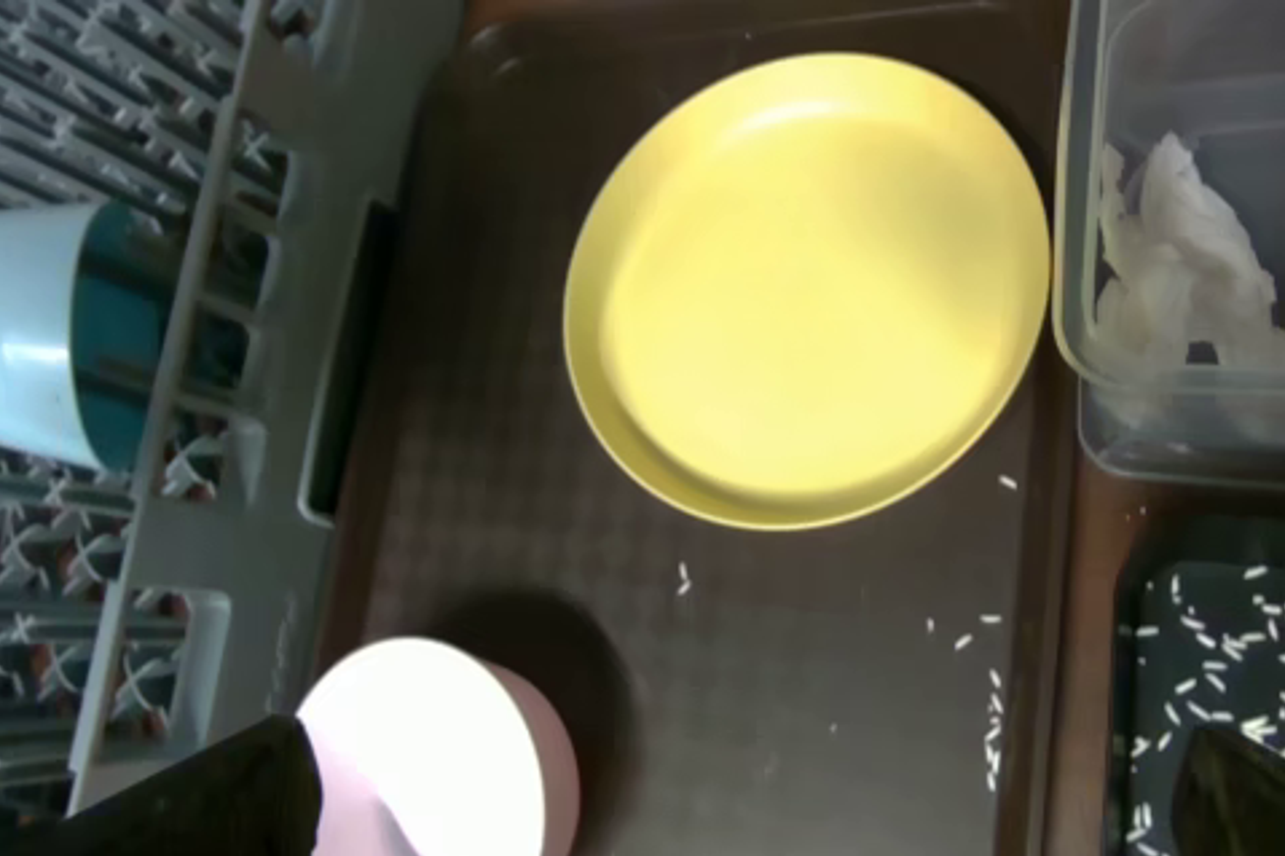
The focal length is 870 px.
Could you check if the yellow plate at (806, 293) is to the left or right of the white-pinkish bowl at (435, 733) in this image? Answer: right
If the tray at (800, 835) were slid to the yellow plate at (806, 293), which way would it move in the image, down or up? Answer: up
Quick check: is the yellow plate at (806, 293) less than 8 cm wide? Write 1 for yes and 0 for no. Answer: 0
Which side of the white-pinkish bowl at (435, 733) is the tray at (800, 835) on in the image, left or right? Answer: right
